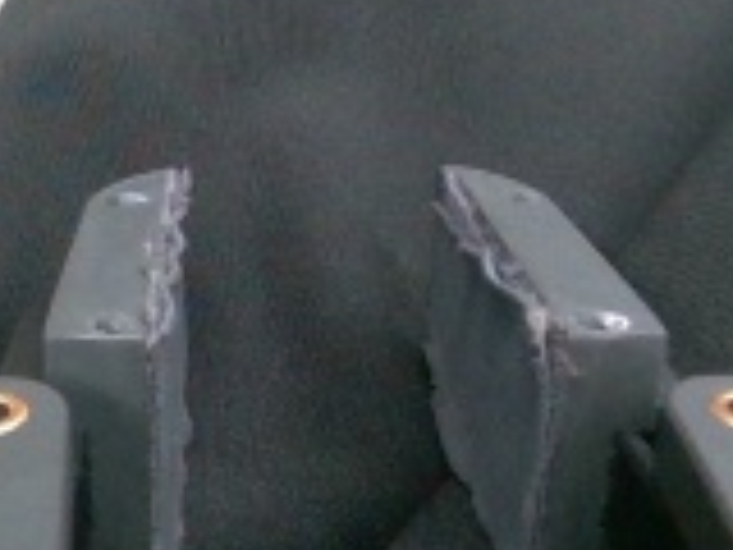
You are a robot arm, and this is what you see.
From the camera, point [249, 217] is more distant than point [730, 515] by 73 millimeters.
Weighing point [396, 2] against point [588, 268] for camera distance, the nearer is point [588, 268].
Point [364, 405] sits 125 millimeters from the camera.
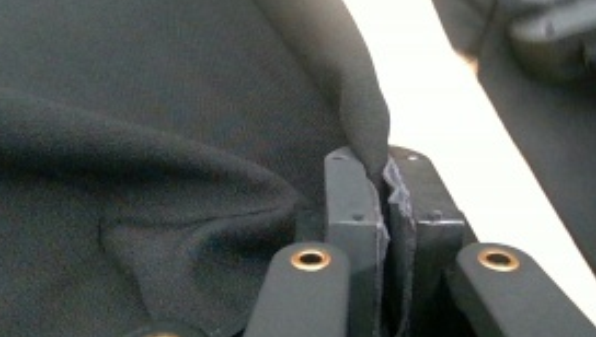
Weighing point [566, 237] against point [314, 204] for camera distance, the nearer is point [314, 204].
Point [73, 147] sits 116 millimeters from the camera.
